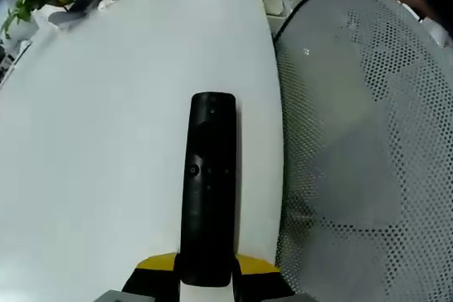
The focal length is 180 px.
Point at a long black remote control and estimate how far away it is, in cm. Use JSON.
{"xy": [209, 192], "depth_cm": 11.0}
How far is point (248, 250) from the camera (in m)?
0.122
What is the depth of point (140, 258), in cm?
12.3
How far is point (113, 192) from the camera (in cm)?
13.5
